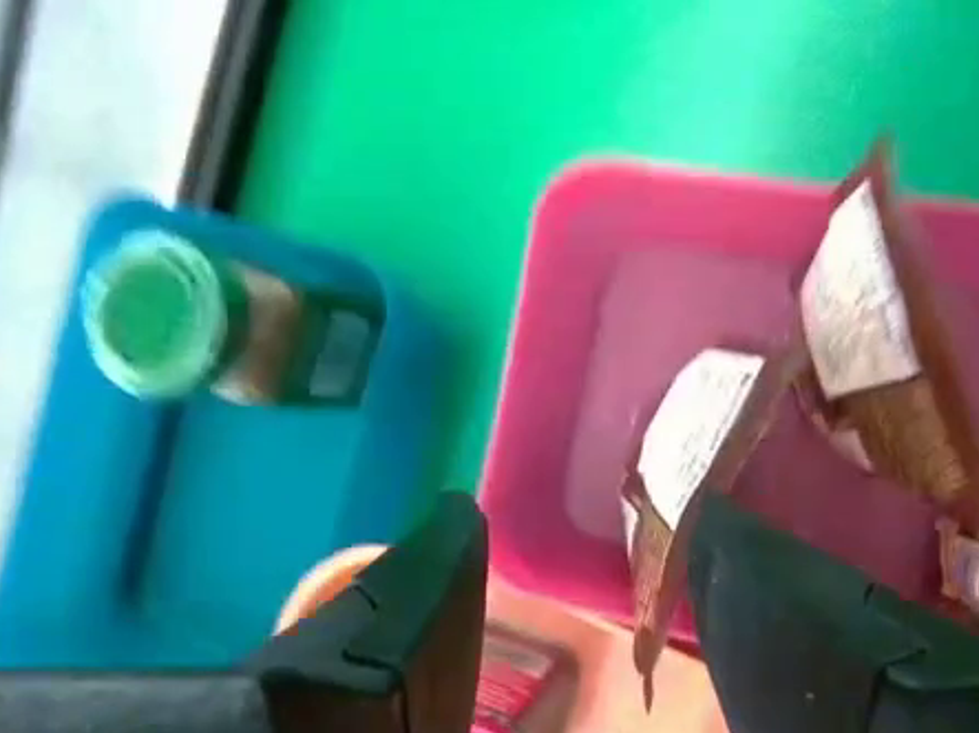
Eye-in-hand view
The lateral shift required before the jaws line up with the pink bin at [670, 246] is 0.045 metres right.
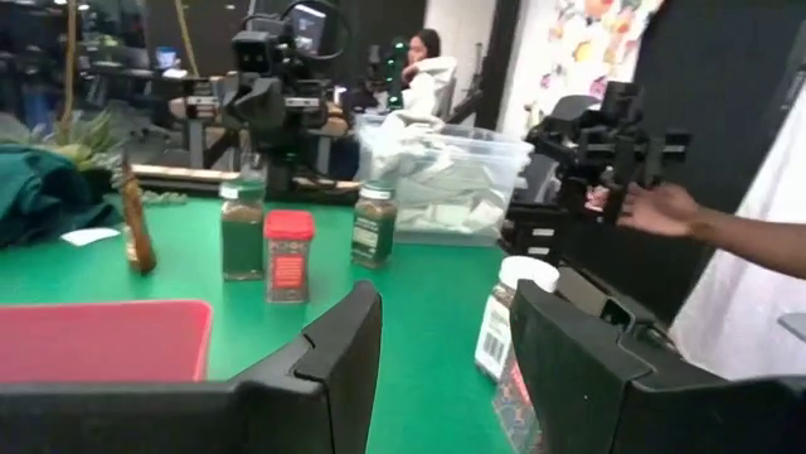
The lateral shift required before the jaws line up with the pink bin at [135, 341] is 0.204 metres left.
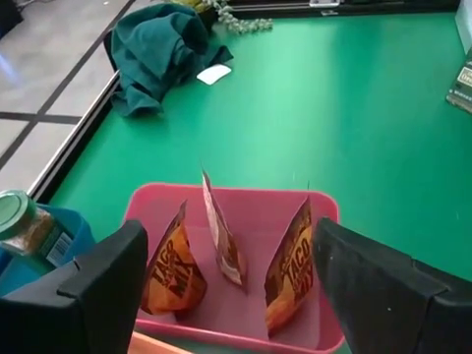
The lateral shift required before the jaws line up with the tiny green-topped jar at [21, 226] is 0.162 metres left.
